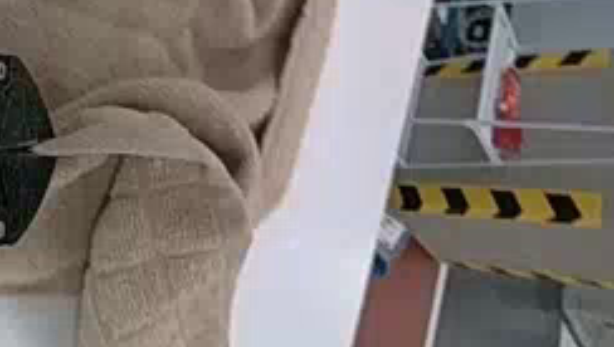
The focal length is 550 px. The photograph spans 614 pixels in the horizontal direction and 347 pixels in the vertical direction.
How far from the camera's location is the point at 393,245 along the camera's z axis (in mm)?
2189

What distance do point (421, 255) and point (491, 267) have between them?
338mm

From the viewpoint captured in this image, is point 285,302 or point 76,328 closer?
point 76,328

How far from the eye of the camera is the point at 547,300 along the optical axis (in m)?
5.421

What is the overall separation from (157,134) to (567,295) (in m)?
6.740

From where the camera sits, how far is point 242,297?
375 millimetres

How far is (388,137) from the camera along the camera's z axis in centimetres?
56.7

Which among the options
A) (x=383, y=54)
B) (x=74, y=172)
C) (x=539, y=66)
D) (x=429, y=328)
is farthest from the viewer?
(x=429, y=328)

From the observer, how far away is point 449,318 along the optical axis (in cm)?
318.9

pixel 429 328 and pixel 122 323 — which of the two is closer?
pixel 122 323

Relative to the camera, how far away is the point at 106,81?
256mm

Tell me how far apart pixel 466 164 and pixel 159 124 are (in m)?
2.107

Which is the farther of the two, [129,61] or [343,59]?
[343,59]

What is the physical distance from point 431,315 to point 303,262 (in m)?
2.683

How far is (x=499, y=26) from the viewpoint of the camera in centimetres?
212.0

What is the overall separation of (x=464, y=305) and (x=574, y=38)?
1.723 meters

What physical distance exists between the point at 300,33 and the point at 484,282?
12.081ft

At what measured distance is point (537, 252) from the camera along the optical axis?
8.056 feet

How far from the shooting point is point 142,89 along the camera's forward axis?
249 mm

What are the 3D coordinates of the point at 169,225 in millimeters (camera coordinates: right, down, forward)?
(-68, 25, 265)

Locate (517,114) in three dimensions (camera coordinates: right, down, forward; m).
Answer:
(0.774, -0.225, 2.144)

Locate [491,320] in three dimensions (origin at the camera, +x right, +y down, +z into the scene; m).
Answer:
(1.220, 0.983, 3.900)

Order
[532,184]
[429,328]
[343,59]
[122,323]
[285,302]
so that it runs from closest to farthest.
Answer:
[122,323] → [285,302] → [343,59] → [532,184] → [429,328]
